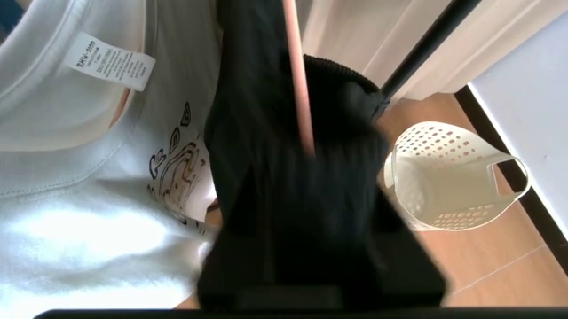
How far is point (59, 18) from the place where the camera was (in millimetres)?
144

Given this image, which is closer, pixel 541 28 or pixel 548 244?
pixel 541 28

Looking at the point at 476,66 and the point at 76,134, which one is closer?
the point at 76,134

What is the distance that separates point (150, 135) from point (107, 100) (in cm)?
8.1

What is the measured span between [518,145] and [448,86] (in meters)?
0.383

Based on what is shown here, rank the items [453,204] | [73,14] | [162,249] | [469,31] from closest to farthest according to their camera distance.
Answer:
[73,14] → [162,249] → [469,31] → [453,204]

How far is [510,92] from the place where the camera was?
1.195 metres

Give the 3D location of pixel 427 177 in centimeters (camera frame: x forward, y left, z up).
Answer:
(123.4, -62.5, -7.7)

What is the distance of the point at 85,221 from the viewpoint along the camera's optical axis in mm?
187

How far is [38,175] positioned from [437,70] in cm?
123.5

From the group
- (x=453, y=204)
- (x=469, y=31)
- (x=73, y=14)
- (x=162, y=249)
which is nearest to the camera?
(x=73, y=14)

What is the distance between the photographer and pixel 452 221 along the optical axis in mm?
1080

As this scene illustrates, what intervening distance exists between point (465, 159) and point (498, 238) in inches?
18.38

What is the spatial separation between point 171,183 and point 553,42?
1.334 m

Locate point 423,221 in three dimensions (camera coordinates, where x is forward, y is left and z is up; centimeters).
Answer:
(117.9, -58.4, -25.1)

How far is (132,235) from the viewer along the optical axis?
244 millimetres

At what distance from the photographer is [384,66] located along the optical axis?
0.799 meters

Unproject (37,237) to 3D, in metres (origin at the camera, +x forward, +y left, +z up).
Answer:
(0.154, 0.128, -0.041)

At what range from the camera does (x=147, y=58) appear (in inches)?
7.49

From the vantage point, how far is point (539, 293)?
3.941 ft

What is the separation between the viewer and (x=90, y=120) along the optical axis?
18.1 cm

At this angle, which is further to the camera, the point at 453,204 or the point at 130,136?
the point at 453,204

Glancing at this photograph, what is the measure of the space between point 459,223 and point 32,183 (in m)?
1.184
